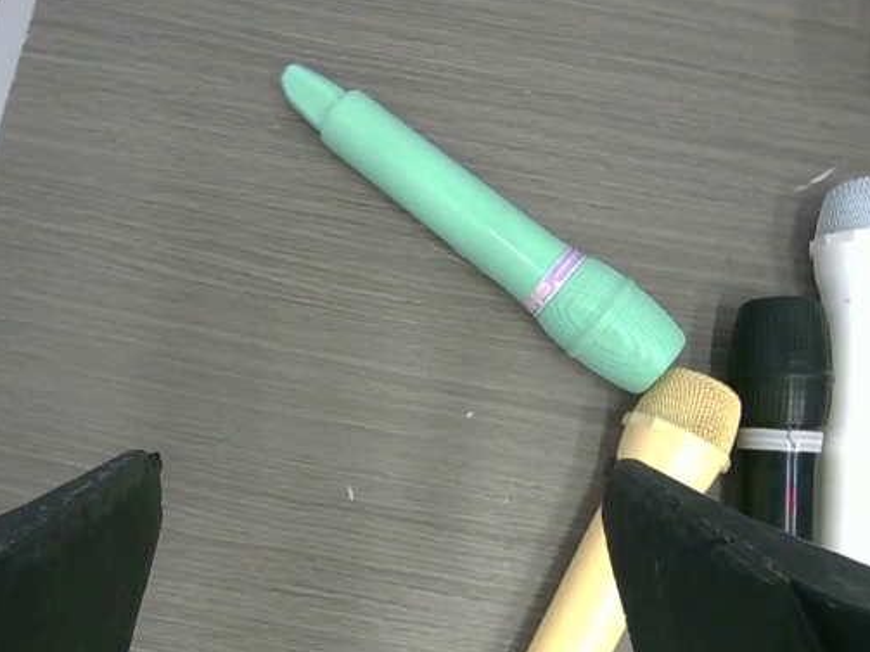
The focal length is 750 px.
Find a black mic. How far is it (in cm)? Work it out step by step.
Position in the image: (782, 346)
Edge pixels: (741, 418), (824, 418)
Size in pixels = 824 - 741 = 83 px
Real size: about 3.6 cm
Depth = focal length * real size / size in pixels = 750 * 3.6 / 83 = 32.5 cm
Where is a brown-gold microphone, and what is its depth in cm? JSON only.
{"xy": [680, 428], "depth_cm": 32.4}
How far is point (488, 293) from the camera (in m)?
0.379
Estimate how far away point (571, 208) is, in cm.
38.5
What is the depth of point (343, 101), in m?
0.363
